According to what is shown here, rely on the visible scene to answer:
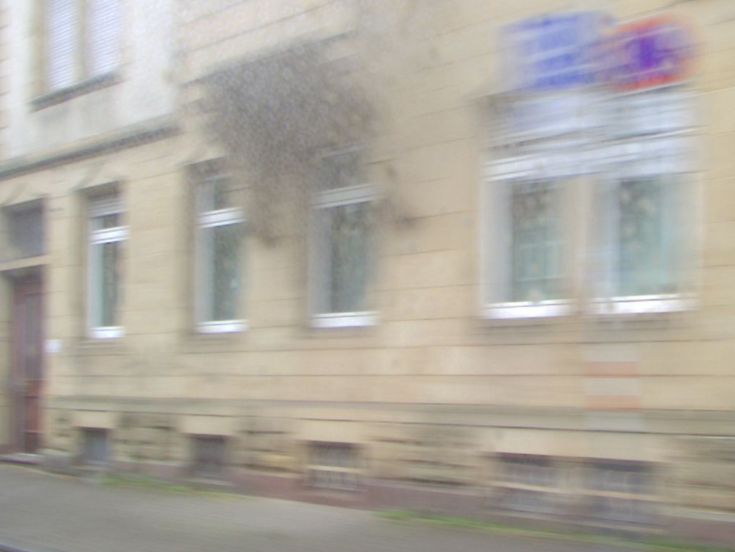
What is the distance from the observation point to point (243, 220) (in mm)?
8892

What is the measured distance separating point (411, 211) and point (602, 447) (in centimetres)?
293

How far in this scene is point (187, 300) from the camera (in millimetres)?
10061

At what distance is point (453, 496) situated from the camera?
7.04 m

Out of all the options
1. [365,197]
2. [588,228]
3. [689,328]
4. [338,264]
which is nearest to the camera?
[689,328]

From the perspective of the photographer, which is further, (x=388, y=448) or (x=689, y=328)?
(x=388, y=448)

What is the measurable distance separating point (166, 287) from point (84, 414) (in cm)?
236

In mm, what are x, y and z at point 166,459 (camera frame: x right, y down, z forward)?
(-2510, 2250, 9850)

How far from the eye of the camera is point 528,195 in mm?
7641

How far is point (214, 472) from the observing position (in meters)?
9.49

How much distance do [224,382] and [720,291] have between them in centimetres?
594

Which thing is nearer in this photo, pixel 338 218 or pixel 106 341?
pixel 338 218

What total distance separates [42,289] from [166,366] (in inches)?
141

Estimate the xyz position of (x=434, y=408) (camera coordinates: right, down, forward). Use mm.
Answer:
(663, 1237, 7334)

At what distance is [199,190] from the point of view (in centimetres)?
1030

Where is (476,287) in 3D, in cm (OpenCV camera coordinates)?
(105, 10, 726)

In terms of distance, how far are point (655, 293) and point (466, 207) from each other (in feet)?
6.53

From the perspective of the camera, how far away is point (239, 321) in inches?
385

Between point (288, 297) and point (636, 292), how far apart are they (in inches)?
156

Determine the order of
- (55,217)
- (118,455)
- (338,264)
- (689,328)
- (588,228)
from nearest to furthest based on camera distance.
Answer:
(689,328) → (588,228) → (338,264) → (118,455) → (55,217)

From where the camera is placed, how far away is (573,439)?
635cm

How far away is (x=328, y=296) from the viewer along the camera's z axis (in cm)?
905
